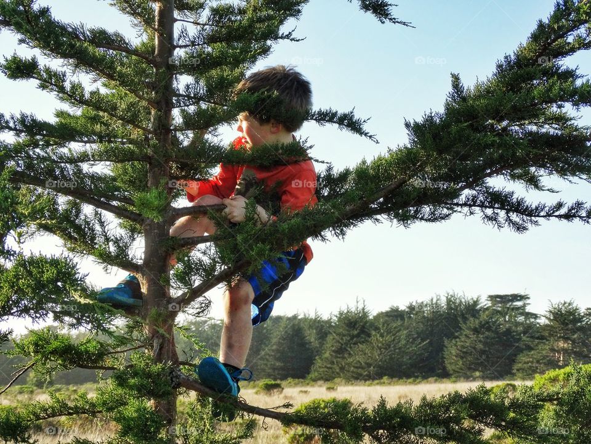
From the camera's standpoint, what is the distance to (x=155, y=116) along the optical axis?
177 inches

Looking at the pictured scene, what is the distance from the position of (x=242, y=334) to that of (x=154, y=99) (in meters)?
2.03

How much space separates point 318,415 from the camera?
4152 mm

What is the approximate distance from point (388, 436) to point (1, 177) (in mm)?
3274

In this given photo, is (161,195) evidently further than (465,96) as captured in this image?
No

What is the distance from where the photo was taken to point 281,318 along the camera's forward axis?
141ft

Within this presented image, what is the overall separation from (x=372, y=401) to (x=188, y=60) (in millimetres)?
12922

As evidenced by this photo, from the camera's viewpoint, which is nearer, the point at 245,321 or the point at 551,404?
the point at 245,321

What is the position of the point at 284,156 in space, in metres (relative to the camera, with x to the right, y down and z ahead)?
(-0.08, -0.50, 4.21)

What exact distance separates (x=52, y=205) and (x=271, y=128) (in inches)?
72.6

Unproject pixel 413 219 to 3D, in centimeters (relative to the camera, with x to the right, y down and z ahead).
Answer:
(90, -2, 416)

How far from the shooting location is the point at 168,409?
13.6 ft

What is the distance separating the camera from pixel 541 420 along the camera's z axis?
6.83 m

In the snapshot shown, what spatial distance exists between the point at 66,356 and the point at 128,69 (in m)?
2.20

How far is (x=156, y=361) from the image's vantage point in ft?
13.4

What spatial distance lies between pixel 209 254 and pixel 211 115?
4.32 feet

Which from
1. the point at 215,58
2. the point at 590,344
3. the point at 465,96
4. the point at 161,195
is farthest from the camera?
the point at 590,344

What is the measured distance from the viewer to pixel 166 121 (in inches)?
177

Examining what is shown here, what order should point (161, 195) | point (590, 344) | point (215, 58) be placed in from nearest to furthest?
1. point (161, 195)
2. point (215, 58)
3. point (590, 344)

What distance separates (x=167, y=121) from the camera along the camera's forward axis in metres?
4.50

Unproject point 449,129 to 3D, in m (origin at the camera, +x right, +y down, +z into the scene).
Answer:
(1.03, -0.62, 3.64)

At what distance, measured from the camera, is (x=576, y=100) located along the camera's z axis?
3395mm

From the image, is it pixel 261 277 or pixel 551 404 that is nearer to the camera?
pixel 261 277
